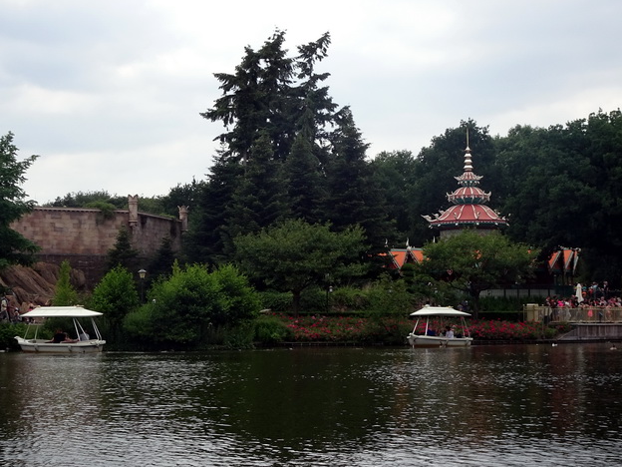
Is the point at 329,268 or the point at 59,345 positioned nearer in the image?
the point at 59,345

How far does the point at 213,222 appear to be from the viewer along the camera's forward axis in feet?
203

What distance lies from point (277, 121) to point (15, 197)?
107 ft

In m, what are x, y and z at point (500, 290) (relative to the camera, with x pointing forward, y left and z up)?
(66.87, -12.55, -3.79)

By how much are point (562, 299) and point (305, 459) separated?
51.1 m

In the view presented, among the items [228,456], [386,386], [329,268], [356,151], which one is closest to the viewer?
[228,456]

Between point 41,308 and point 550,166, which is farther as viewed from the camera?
point 550,166

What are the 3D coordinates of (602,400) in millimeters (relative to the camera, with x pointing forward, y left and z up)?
(21541, -6187, -3543)

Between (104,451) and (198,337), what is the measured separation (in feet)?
92.7

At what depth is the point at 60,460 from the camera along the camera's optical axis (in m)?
14.1

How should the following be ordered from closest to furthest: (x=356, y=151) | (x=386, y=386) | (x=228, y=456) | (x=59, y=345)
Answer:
(x=228, y=456), (x=386, y=386), (x=59, y=345), (x=356, y=151)

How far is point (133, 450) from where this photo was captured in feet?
49.1

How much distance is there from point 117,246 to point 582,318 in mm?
27746

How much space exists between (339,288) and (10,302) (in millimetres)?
17757

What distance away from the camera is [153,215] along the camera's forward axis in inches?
2650

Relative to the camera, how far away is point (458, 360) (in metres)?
35.3

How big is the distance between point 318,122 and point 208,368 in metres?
49.6

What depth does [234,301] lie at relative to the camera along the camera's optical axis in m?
44.0

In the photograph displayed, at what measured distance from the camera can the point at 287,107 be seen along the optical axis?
2918 inches

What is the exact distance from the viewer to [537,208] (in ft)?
234

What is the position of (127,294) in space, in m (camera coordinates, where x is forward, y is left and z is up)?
(44.29, 8.13, -2.71)

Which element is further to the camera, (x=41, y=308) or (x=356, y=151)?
(x=356, y=151)

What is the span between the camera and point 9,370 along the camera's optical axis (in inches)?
1189
